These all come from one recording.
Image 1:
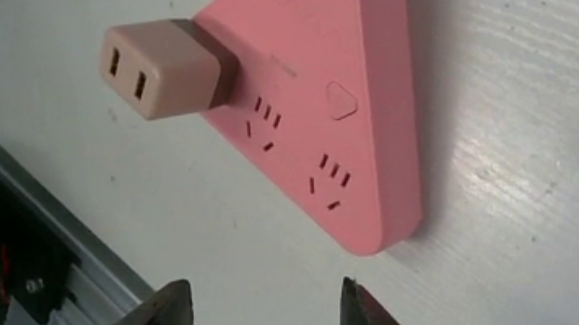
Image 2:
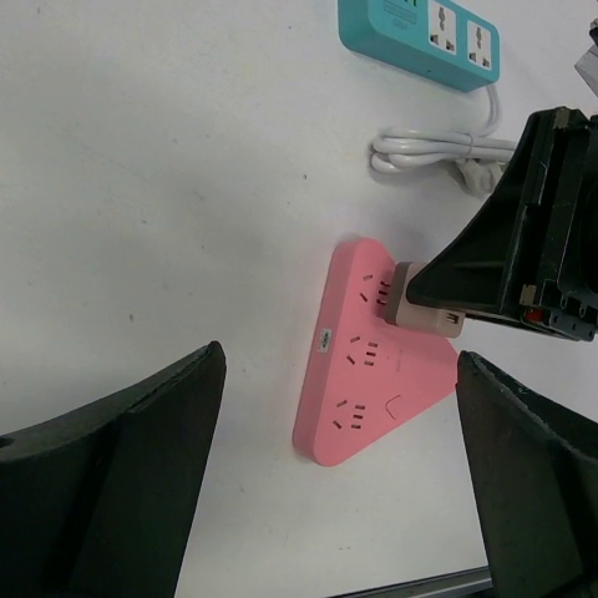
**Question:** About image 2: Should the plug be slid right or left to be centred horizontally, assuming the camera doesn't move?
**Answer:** left

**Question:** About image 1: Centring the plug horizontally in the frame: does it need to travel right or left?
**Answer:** right

